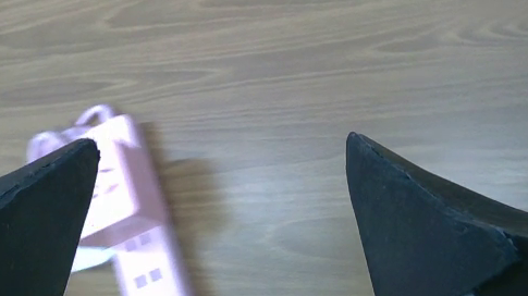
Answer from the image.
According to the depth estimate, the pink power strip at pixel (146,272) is 32.0 cm from the camera.
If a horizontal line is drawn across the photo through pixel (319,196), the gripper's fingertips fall above it.
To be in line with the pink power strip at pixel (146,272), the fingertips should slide 6.1 cm left.
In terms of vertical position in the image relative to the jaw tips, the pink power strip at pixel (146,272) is further down.
